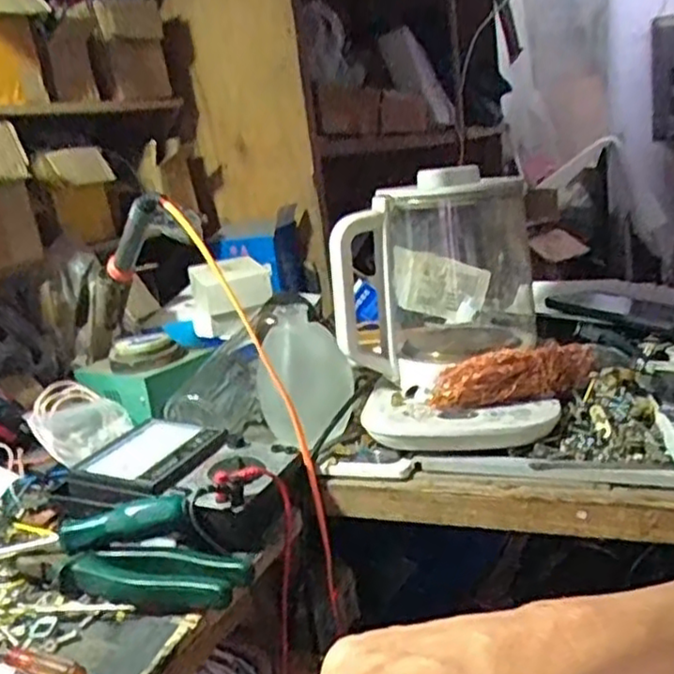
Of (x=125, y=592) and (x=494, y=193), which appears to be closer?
(x=125, y=592)

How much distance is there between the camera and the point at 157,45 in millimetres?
1011

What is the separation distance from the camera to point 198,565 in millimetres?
493

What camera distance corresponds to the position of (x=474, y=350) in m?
0.677

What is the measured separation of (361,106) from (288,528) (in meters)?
0.902

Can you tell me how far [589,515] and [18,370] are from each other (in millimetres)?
603

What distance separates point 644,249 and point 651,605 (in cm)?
219.5

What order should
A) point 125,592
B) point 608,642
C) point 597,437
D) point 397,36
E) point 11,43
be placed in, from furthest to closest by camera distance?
point 397,36 → point 11,43 → point 597,437 → point 125,592 → point 608,642

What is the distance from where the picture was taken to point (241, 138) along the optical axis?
112.3cm

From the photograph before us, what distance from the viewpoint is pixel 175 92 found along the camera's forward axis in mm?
1067

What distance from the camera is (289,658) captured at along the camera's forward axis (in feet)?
1.799

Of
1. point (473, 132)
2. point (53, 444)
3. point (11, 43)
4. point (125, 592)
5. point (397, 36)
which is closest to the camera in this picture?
point (125, 592)

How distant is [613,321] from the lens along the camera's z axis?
69.6cm

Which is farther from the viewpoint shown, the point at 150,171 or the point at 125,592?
the point at 150,171

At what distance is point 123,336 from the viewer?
0.780 m

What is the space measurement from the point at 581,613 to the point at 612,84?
262.4cm

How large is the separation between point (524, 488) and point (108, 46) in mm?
774

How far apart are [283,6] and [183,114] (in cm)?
21.9

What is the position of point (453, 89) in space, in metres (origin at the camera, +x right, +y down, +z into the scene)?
(0.270, -0.571, 1.643)

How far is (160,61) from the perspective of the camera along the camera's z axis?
1023 mm

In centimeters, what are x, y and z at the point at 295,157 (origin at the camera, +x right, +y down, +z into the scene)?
(-6.4, -27.7, 109.7)

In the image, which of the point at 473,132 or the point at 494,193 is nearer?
the point at 494,193

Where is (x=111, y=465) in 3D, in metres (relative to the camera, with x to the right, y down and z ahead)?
(-0.184, 0.105, 0.581)
